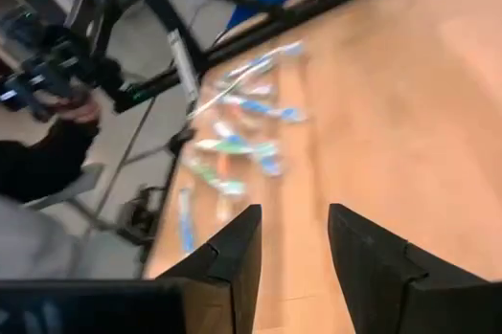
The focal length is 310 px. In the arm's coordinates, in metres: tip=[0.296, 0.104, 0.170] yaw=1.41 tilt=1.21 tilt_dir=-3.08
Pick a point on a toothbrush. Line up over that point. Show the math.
Toothbrush: at (288, 114)
Where the gripper would land: below the picture
Offset right in the picture ≈ -0.067 m
Offset up in the picture ≈ 0.308 m
Picture right, in the arm's axes = (cos(yaw), sin(yaw)) = (cos(1.41), sin(1.41)) = (0.160, 0.987)
Picture up, in the arm's axes = (-sin(yaw), cos(yaw)) = (-0.987, 0.160)
Move = offset right × picture right + offset up × picture up = -0.067 × (0.160, 0.987) + 0.308 × (-0.987, 0.160) = (-0.315, -0.017) m
Goal = tip + move = (0.296, 0.104) + (-0.315, -0.017) = (-0.019, 0.087) m
Distance to move = √((-0.315)² + (-0.017)²) = 0.315 m
Lined up before the move (within 0.02 m)? 0.315 ≥ 0.02, so no
